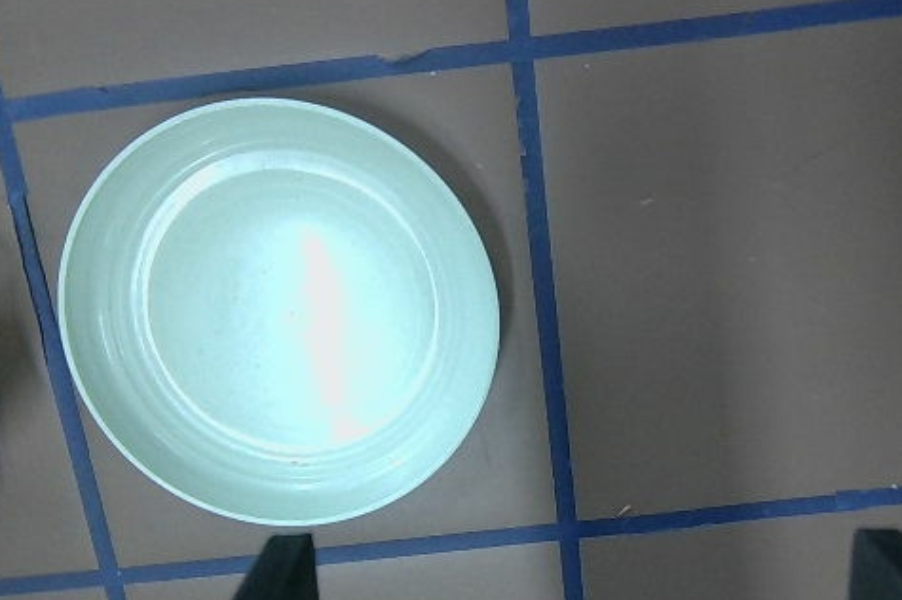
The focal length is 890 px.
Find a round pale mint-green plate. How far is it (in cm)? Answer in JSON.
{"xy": [278, 299], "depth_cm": 41.7}
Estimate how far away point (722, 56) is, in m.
0.396
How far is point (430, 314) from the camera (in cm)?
41.6
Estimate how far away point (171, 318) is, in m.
0.418
